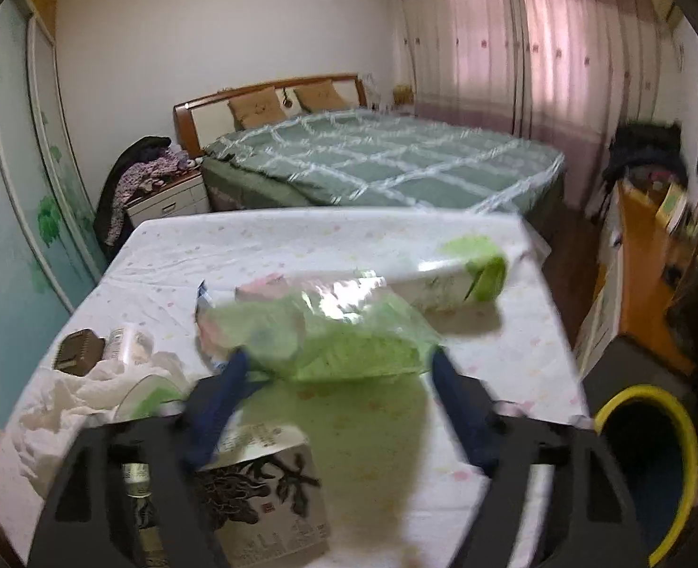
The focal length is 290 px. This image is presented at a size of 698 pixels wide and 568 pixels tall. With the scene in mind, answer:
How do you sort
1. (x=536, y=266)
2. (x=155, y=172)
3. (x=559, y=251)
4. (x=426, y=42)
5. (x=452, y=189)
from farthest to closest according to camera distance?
(x=426, y=42) > (x=559, y=251) > (x=155, y=172) > (x=452, y=189) > (x=536, y=266)

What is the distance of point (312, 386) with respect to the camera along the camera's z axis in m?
0.208

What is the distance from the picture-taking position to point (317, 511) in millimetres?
110

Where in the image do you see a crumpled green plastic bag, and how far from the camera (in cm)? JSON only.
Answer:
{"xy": [341, 341], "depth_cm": 15.1}

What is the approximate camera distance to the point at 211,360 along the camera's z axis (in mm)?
229

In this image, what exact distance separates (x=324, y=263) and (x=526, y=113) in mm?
2847

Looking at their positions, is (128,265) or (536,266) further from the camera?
(128,265)

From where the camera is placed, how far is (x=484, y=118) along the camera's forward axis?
92.05 inches

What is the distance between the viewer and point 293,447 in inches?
4.25

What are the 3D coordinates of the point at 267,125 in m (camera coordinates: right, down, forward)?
(-0.609, -1.203, 1.911)

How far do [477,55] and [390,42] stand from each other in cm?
111.6

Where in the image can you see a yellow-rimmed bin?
(648,469)

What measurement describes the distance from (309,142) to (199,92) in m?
1.116

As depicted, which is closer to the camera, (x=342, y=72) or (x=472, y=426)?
(x=472, y=426)

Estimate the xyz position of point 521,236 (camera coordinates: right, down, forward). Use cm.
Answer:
(21.8, -5.9, 31.6)

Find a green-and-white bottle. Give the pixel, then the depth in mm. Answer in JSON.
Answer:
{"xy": [464, 280], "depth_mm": 230}

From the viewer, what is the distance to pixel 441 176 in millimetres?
1029

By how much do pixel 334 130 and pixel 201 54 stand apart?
1327 mm

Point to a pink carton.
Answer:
(266, 285)

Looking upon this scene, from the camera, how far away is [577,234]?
6.028 feet

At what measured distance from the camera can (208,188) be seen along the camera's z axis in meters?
1.819
